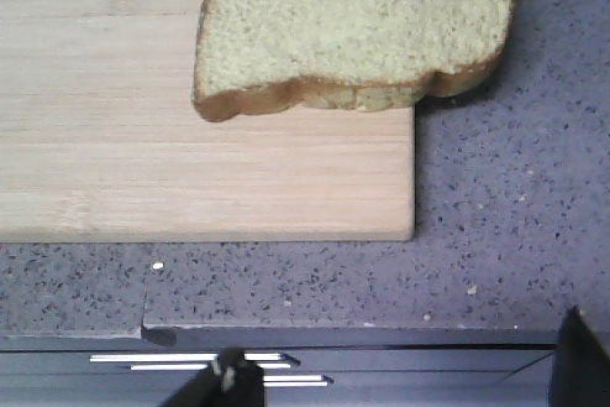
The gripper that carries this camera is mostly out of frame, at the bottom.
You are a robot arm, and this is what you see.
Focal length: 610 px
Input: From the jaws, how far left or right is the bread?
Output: The side offset from the fingertips to the bread works out to 0.022 m left.
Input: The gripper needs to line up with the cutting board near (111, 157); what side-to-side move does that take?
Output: The horizontal offset in the image from the tool tip to the cutting board is 0.126 m left.
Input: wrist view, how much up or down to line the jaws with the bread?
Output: In the gripper frame, the vertical correction needed to align with the bread is 0.058 m up.
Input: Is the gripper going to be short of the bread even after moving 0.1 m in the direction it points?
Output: yes
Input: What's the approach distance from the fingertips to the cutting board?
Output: Measured along the approach axis, the fingertips are short of the cutting board by 0.160 m.
